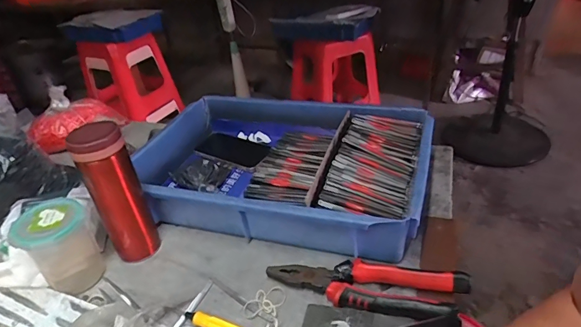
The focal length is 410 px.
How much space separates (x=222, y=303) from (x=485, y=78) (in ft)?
7.43

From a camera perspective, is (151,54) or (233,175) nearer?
(233,175)

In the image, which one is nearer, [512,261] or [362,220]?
[362,220]

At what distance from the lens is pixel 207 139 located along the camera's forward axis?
0.81 metres

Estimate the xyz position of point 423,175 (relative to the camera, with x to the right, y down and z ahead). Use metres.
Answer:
(0.171, 0.016, 0.524)

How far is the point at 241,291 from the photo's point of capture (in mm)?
492

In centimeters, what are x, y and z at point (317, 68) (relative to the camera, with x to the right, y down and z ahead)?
(15.1, -52.5, 225.0)

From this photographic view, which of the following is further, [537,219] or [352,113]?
[537,219]

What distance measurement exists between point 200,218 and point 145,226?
0.07 metres

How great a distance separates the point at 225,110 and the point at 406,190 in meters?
0.40

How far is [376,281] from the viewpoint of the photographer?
0.47m

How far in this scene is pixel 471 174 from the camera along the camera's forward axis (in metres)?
1.77

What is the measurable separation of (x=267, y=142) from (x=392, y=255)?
369 mm

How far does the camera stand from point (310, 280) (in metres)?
0.48

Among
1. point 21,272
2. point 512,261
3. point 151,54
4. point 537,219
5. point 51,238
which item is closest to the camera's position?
point 51,238

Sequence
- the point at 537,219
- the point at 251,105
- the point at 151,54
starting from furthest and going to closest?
1. the point at 151,54
2. the point at 537,219
3. the point at 251,105

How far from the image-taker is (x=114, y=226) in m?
0.53

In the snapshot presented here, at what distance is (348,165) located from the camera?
573 mm

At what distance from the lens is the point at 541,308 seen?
324mm

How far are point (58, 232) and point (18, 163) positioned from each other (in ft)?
0.63

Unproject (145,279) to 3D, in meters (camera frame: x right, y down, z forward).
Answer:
(-0.188, 0.150, 0.528)

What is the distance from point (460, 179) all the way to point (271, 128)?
4.104 feet

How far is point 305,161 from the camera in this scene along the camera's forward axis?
0.67 m
